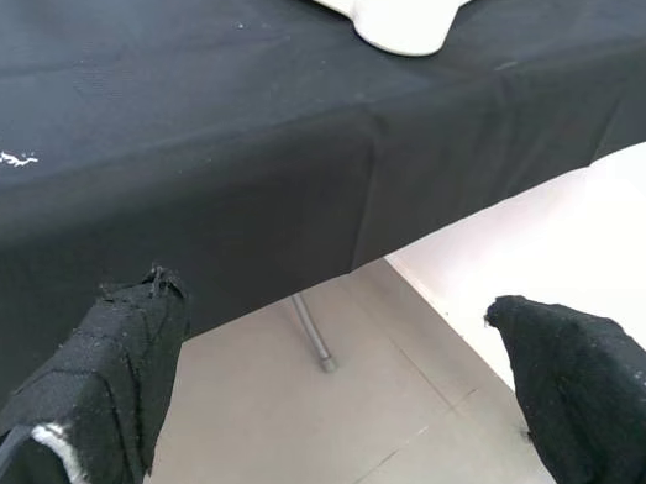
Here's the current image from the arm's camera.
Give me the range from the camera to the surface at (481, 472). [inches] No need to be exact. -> 37 inches
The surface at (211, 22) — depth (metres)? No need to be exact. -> 0.30 metres
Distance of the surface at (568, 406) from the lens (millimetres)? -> 81 millimetres
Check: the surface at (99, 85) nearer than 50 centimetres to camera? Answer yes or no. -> yes
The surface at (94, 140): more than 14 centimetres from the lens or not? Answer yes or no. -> yes
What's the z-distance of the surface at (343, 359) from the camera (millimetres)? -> 1035 millimetres
